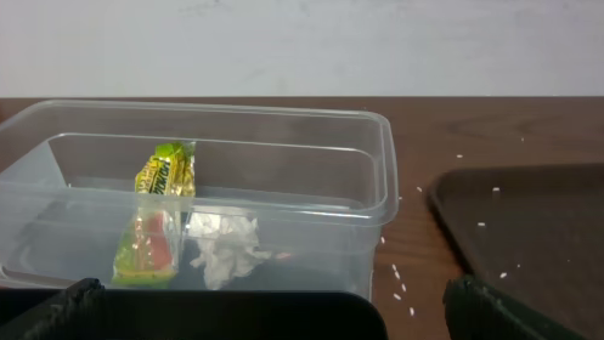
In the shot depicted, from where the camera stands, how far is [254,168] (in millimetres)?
368

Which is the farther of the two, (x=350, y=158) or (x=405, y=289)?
(x=350, y=158)

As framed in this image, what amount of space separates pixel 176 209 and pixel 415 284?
0.190m

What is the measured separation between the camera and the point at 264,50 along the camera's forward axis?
1.831ft

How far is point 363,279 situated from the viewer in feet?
0.842

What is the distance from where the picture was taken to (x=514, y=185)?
40.8cm

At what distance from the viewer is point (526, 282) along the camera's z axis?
1.012 ft

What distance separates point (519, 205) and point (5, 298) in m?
0.424

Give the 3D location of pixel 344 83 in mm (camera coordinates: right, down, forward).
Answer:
(62, -129, 586)

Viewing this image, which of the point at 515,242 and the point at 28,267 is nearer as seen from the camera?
the point at 28,267

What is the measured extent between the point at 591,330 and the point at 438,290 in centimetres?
9.5

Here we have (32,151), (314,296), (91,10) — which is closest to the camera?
(314,296)

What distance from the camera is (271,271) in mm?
260

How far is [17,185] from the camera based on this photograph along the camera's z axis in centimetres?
24.3

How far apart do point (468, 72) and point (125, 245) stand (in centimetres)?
51.5

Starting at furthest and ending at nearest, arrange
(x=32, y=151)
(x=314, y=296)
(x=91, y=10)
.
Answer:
(x=91, y=10)
(x=32, y=151)
(x=314, y=296)

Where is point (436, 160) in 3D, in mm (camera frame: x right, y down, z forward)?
(149, -11, 450)

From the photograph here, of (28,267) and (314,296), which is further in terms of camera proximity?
(28,267)

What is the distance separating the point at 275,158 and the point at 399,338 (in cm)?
17.3

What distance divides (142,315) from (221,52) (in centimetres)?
40.5

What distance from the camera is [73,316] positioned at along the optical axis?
8.0 centimetres

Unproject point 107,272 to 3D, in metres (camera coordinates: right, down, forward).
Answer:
(-0.147, 0.078, 0.289)

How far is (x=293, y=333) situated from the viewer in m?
0.259
